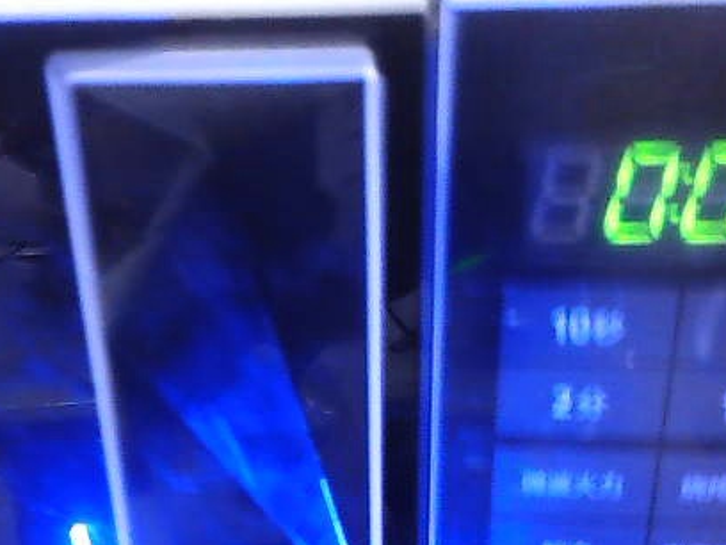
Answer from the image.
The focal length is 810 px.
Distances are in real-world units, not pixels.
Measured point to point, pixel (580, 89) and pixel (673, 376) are 5.0 centimeters apart.
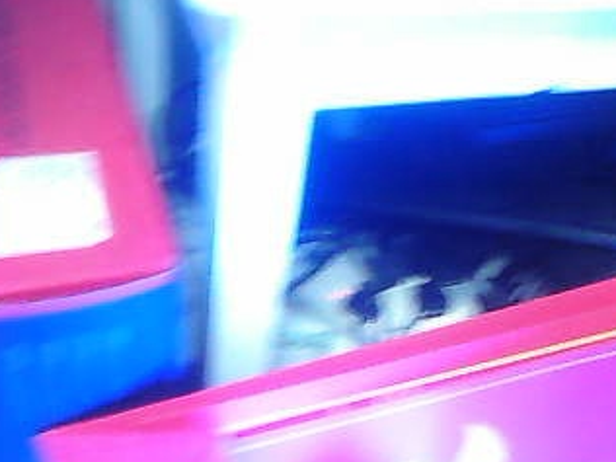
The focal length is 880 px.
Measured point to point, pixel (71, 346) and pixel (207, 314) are 9.5 centimeters apart.
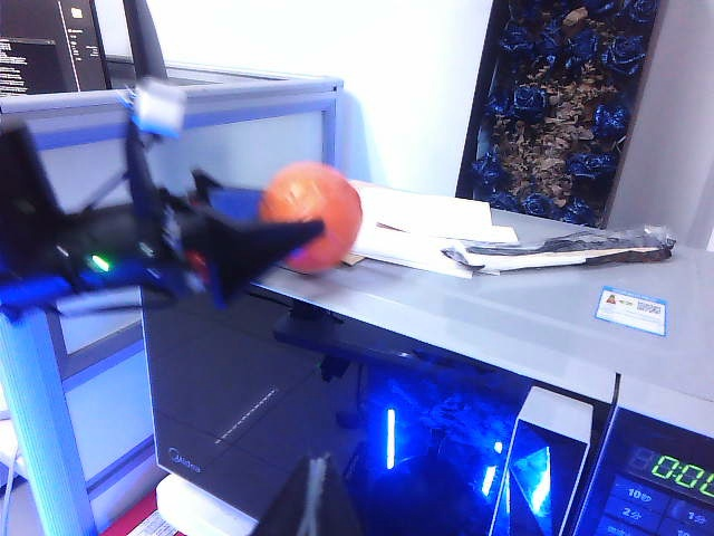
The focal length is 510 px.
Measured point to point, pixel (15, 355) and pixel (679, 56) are 89.2 centimeters apart.
